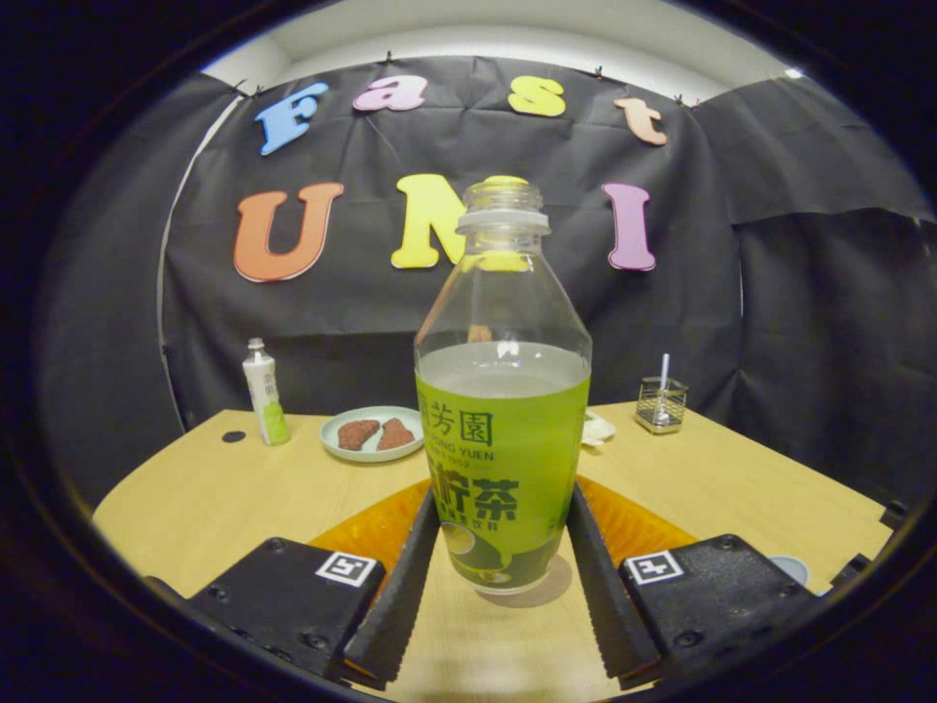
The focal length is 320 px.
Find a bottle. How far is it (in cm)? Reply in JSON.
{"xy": [503, 343], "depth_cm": 9.5}
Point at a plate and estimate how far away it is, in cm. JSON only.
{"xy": [382, 413], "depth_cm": 58.2}
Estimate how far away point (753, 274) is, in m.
0.77
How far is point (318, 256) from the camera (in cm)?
59.0
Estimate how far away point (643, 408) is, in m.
0.59
